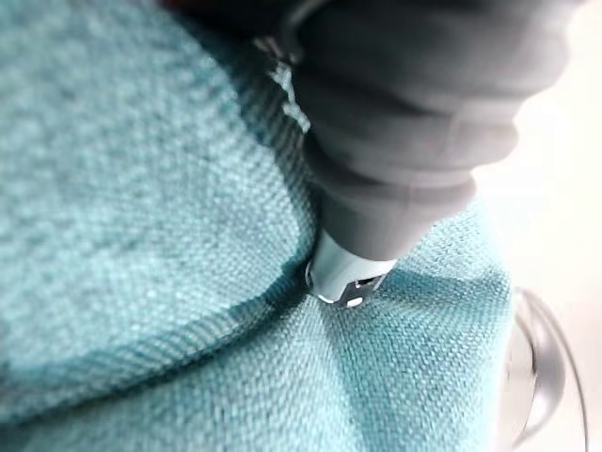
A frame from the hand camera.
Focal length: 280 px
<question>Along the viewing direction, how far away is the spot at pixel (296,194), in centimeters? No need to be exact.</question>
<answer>9 centimeters.</answer>
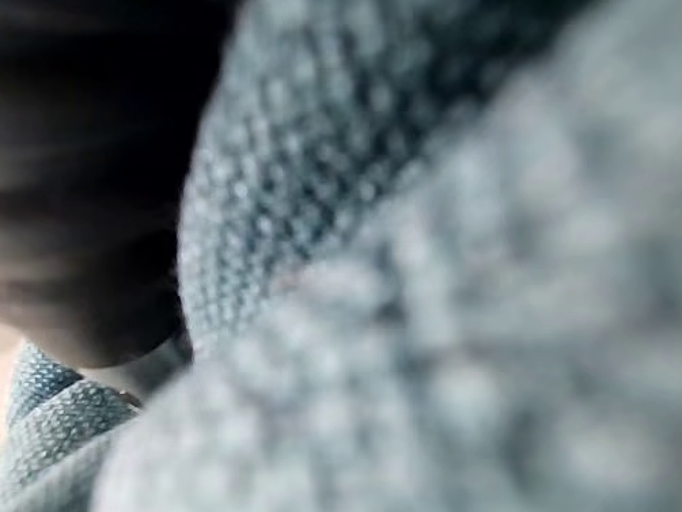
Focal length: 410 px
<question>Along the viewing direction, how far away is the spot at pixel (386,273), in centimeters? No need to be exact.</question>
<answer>4 centimeters.</answer>
